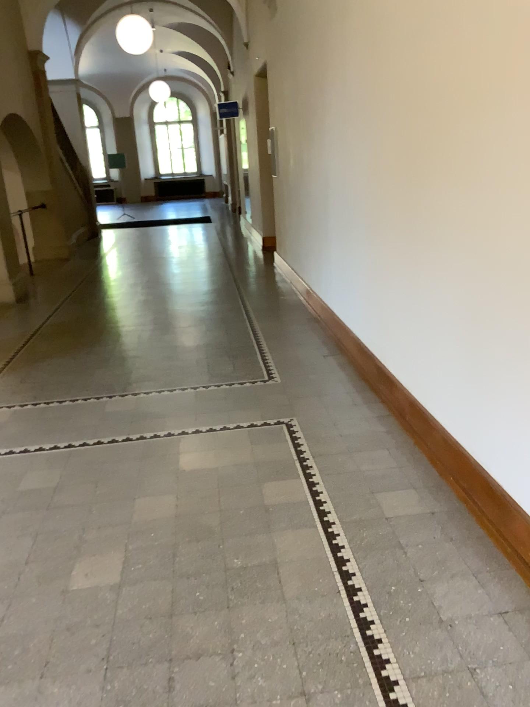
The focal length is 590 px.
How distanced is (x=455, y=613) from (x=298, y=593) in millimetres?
541

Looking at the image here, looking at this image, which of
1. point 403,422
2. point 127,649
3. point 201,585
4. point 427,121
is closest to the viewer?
point 127,649

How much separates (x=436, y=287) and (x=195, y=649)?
187 centimetres

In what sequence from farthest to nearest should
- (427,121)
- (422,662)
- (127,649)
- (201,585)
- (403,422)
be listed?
1. (403,422)
2. (427,121)
3. (201,585)
4. (127,649)
5. (422,662)

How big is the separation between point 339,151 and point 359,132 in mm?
522

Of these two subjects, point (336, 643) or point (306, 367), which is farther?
point (306, 367)

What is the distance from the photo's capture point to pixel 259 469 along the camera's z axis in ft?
9.92

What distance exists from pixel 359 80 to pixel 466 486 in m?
2.58

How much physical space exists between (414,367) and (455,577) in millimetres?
1306

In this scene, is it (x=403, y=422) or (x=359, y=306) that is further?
(x=359, y=306)

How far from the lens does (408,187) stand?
3.07 m

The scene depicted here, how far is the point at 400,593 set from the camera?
2098 mm

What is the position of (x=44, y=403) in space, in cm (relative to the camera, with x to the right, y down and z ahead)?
(-150, 39, 406)

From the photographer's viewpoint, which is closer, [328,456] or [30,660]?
[30,660]

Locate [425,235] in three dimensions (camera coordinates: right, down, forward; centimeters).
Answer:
(79, -54, 289)

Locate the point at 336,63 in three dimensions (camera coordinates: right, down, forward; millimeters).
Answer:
(519, -2008, 4219)

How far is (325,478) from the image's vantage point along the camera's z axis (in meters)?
2.89

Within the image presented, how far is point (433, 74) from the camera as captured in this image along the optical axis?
8.55 feet

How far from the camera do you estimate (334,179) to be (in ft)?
15.1

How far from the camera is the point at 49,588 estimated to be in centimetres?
224

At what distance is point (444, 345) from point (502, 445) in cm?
62

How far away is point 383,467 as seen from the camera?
296 cm

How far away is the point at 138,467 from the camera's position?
3121mm
